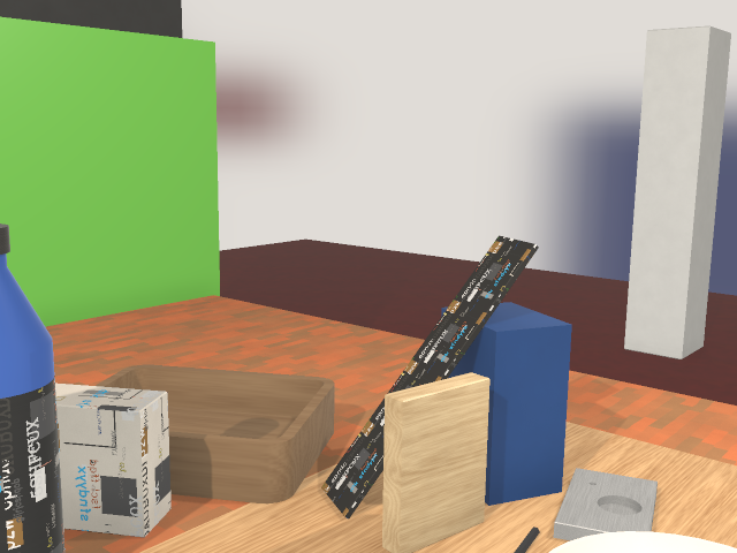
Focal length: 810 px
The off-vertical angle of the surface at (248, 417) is 88 deg.
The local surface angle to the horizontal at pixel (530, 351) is 90 deg.
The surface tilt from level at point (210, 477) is 90 deg.
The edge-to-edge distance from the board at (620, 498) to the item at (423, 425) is 2 inches.
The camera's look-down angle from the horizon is 10 deg.
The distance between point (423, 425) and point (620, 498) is 6 inches.
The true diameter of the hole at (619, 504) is 1 inch.
